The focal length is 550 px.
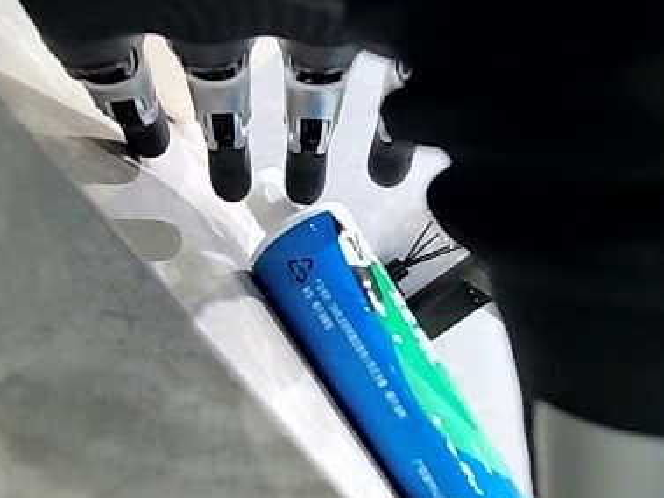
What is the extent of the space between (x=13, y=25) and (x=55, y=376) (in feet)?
0.315

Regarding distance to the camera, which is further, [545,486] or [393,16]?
[545,486]

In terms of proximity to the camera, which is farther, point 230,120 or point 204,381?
point 230,120

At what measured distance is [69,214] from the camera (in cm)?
9.0

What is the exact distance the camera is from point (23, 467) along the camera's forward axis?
0.320 ft

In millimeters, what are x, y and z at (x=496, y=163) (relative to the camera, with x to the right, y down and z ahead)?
(17, -9, 59)

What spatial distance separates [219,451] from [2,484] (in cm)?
4.2

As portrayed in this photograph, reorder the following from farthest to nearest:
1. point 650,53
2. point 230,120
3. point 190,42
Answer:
point 230,120 → point 190,42 → point 650,53

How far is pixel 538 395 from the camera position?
71 millimetres

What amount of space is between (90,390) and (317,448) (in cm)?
4.7

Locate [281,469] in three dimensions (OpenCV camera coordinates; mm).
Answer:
(-10, 43, 105)

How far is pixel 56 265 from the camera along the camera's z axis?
9.2 cm

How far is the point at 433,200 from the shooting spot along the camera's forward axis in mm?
77

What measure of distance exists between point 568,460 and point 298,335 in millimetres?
116

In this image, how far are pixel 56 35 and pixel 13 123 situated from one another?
17 mm

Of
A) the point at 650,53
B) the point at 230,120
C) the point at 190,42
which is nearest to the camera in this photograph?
the point at 650,53

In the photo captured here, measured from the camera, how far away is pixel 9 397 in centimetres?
9.5

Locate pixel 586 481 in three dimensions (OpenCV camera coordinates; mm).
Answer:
(32, 30, 72)

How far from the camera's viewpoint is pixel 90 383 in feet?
0.314

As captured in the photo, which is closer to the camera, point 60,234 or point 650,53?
point 650,53

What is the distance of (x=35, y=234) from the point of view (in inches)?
3.55

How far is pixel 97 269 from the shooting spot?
3.66 inches

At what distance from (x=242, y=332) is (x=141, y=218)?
0.114 feet
